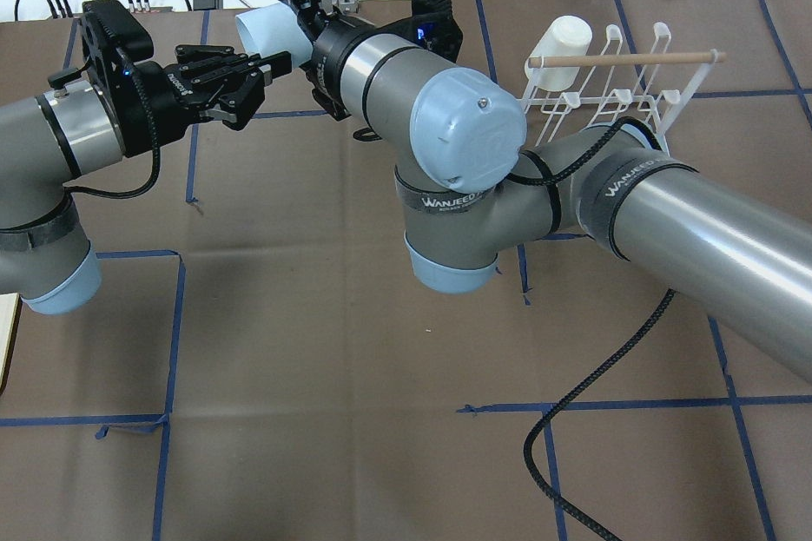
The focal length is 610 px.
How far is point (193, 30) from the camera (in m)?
1.080
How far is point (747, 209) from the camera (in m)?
0.363
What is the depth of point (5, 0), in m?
1.236
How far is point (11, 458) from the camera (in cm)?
78.4
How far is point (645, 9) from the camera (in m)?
1.038
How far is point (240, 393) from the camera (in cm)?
80.3
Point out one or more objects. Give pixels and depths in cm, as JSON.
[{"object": "white wire cup rack", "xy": [663, 71], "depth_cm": 98.3}]
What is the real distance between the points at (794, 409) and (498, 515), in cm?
39.8
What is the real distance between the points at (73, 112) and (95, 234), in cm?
45.0
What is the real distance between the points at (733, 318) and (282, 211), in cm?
64.9
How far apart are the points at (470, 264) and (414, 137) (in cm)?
13.3
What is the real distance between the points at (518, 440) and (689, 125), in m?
0.567
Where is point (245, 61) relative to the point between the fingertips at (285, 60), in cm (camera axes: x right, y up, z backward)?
-3.7, -0.7, 2.0
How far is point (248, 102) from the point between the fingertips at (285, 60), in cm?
8.4
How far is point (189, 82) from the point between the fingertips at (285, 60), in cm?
10.4
